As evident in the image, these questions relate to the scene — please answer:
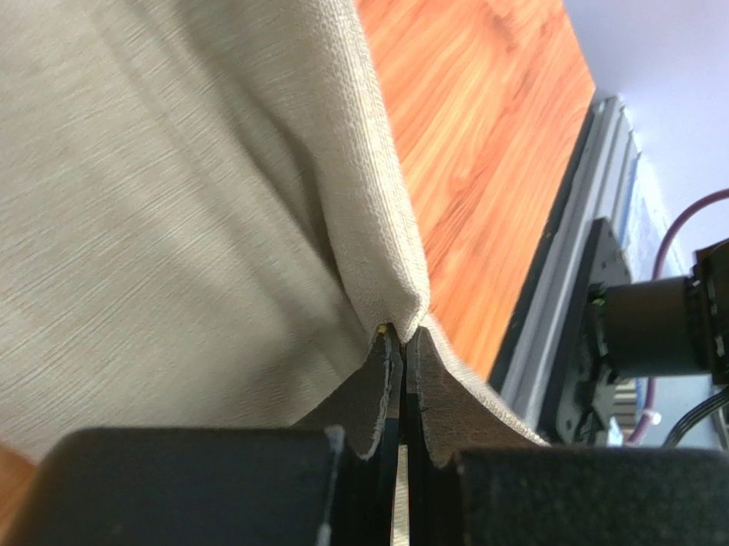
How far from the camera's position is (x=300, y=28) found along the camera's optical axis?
137 millimetres

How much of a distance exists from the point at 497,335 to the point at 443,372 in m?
0.150

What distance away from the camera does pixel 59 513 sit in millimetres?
31

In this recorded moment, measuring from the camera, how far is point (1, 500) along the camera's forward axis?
0.100 meters

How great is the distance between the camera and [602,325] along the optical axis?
30.5cm

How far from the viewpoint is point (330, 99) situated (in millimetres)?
141

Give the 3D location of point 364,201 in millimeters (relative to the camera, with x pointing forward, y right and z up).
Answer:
(148, 0, 21)

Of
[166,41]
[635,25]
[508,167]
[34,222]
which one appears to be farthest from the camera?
[635,25]

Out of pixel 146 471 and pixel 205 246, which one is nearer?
pixel 146 471

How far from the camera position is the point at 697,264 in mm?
281

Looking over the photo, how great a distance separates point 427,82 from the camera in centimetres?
23.8

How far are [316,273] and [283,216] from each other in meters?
0.021

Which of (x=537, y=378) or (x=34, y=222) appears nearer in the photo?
(x=34, y=222)

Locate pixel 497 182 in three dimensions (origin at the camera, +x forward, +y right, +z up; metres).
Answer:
(0.274, 0.075, 0.051)

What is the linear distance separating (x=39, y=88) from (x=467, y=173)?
183 mm

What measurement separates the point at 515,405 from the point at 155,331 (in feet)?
0.623

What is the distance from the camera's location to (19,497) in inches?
4.02

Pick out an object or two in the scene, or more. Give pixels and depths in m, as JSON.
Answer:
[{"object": "napkin", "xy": [139, 170], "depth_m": 0.131}]
